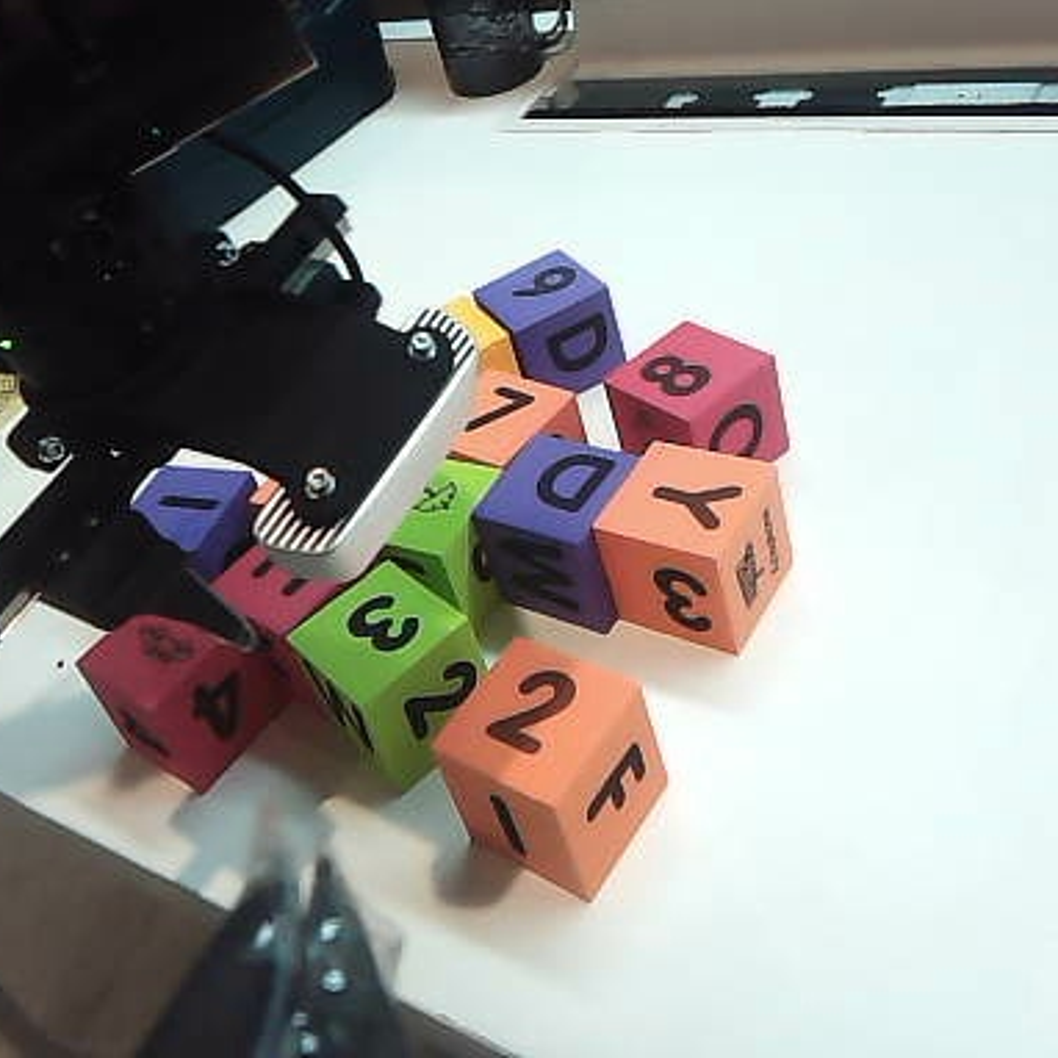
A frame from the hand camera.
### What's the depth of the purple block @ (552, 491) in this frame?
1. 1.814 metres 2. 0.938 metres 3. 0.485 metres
3.

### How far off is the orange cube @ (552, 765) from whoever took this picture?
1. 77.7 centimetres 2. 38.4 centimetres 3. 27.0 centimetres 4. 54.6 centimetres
2.

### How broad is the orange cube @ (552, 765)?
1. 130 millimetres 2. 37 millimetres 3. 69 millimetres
3.

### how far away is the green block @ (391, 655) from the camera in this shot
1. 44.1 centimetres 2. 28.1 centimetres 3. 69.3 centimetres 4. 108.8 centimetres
1.

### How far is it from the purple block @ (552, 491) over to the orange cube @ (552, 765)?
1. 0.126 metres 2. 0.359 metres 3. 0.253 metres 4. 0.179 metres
1.

